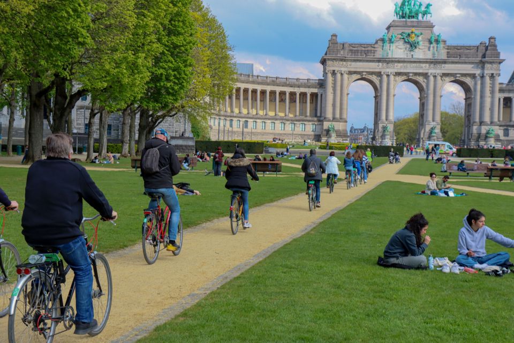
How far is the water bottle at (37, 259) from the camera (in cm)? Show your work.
Edges: (28, 259), (46, 258)
Physical size ≈ 17.8 cm
Size in the image = √((46 - 28)² + (259 - 258)²) = 18 px
Focal length ≈ 550 px
Distance = focal length × physical size / size in the image = 550 × 17.8 / 18 = 543.9 cm
